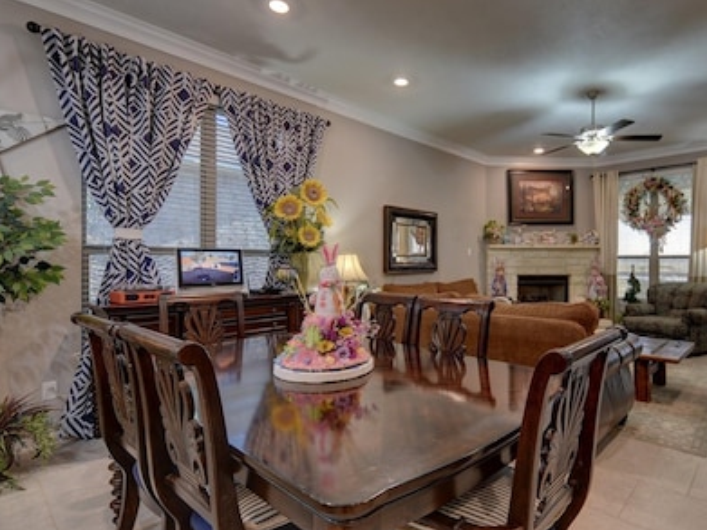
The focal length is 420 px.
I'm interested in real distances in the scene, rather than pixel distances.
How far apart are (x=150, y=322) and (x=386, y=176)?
3.09m

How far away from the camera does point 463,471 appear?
98 cm

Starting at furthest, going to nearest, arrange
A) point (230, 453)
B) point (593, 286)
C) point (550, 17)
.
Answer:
point (593, 286)
point (550, 17)
point (230, 453)

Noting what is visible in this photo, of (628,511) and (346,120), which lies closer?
(628,511)

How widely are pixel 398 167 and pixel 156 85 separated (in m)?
2.79

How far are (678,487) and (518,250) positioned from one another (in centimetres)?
454

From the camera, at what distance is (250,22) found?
3120 millimetres

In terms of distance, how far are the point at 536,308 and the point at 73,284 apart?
3.14 m

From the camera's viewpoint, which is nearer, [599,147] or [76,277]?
[76,277]

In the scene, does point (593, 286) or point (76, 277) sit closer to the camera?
point (76, 277)

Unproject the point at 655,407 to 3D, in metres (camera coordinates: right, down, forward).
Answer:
(2.46, 1.16, 3.10)

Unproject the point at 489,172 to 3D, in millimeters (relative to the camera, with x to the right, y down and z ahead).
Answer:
(2261, -1496, 6592)

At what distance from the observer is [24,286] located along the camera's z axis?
2.52 metres

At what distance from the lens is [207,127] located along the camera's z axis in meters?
3.70

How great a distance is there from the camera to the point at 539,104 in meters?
4.34

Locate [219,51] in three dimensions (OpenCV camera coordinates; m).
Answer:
(-1.04, -1.73, 3.58)

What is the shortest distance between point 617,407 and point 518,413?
189cm

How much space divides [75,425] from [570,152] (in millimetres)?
6608

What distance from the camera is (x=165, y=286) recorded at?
3.42 meters

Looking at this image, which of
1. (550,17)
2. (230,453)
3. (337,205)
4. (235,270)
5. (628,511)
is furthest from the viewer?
(337,205)

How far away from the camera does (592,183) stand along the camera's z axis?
6.33m

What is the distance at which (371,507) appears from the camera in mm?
796

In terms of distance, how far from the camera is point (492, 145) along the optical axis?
594cm
